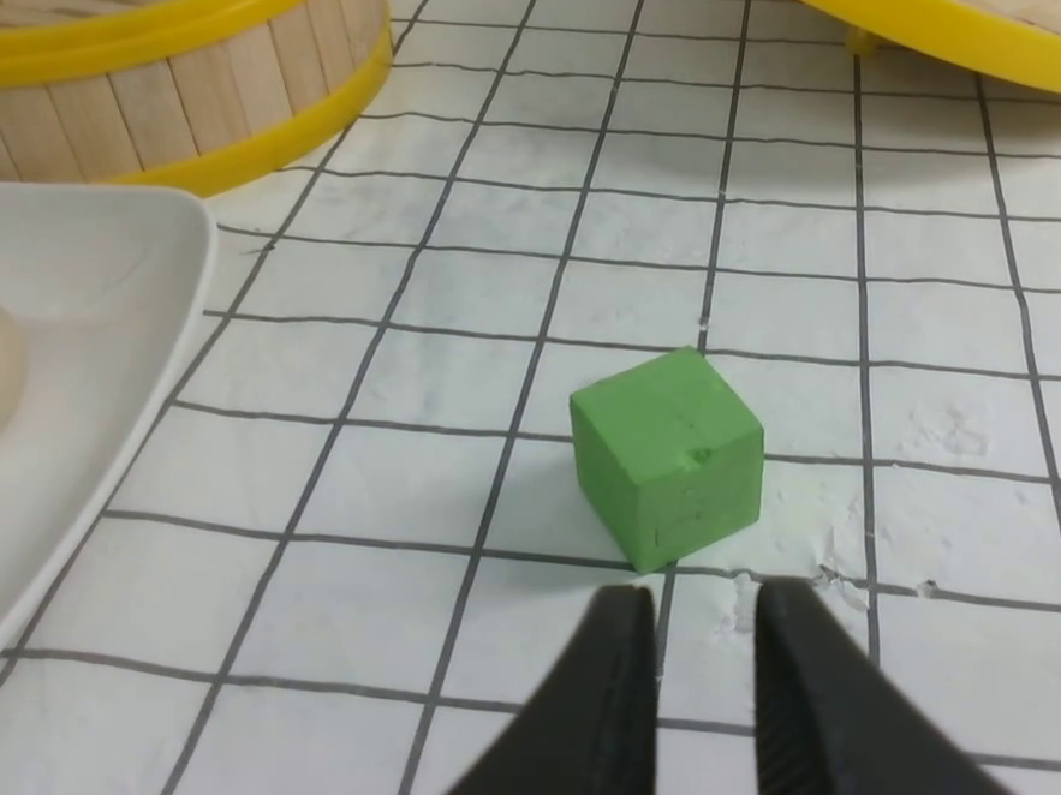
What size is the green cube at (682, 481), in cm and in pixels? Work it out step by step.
Actual size ≈ 4.8 cm
Opposite edges: (628, 370), (713, 542)
Apparent size = √((713 − 628)² + (542 − 370)²) = 192 px
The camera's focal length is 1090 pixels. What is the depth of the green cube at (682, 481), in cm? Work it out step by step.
Distance = focal length × actual size / apparent size = 1090 × 4.8 / 192 = 27.2 cm
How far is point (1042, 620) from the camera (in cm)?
26.2
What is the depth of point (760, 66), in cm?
46.5
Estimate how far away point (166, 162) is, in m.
0.38
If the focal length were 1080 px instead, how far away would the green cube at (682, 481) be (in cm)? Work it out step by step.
Distance = focal length × actual size / apparent size = 1080 × 4.8 / 192 = 27.0 cm
